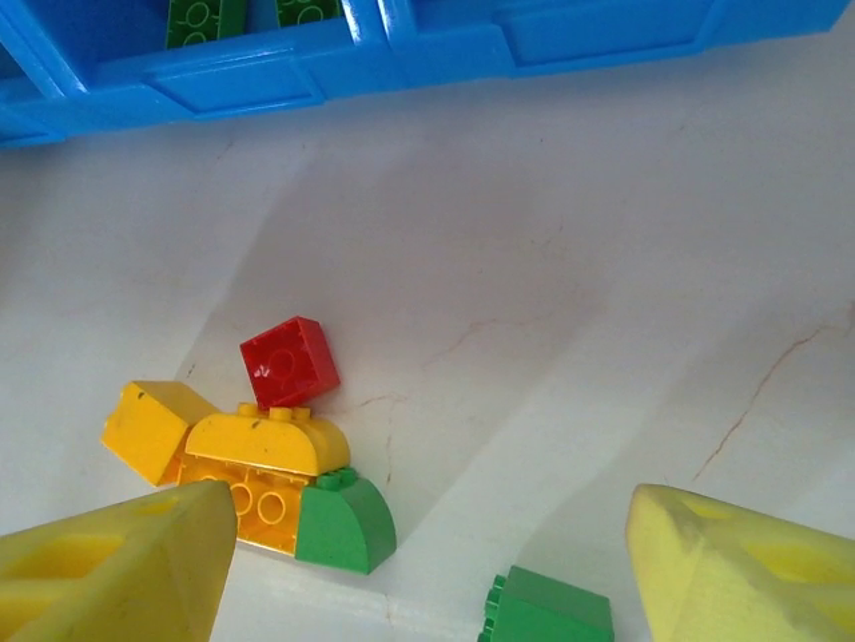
> If the photo is rotated 90 degrees clockwise, which ends up farther right: the red brick at <290, 361> or the single green brick at <548, 609>? Answer in JSON.
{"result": "the red brick"}
> Sweeping the gripper from the image's right edge toward its left edge, which object does it meet first, the red brick at <290, 361> or the yellow block at <150, 427>? Answer in JSON.
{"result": "the red brick"}
> If a finger tracing straight across the picture must touch the single green brick at <548, 609> before the red brick at <290, 361>, does it start from the right or left? Answer in JSON.
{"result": "right"}
> If the gripper shifted slightly left, as seen from its camera, would its distance to the yellow block at <150, 427> become larger or smaller? Answer in JSON.
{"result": "smaller"}
